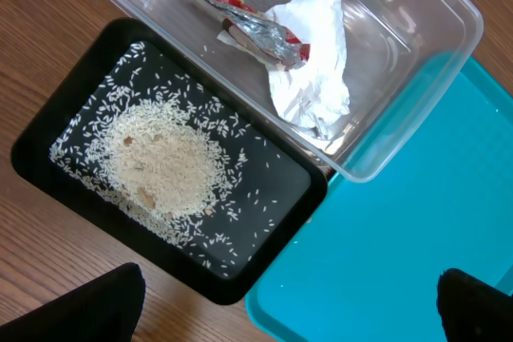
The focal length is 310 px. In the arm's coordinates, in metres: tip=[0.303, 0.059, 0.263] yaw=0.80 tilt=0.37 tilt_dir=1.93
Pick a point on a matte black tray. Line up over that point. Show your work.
Matte black tray: at (222, 289)
Going straight down, the gripper lands at: (255, 172)
Error right in the picture ≈ -0.040 m
Error up in the picture ≈ -0.142 m
Picture right, in the arm's axes = (cos(yaw), sin(yaw)) = (cos(0.80), sin(0.80)) = (0.697, 0.717)
Picture up, in the arm's axes = (-sin(yaw), cos(yaw)) = (-0.717, 0.697)
Move = error right × picture right + error up × picture up = -0.040 × (0.697, 0.717) + (-0.142) × (-0.717, 0.697) = (0.074, -0.128) m
Goal = tip + move = (0.303, 0.059) + (0.074, -0.128) = (0.377, -0.069) m
Length of the move = √(0.074² + (-0.128)²) = 0.148 m
Lined up already (within 0.02 m)? 0.148 ≥ 0.02, so no
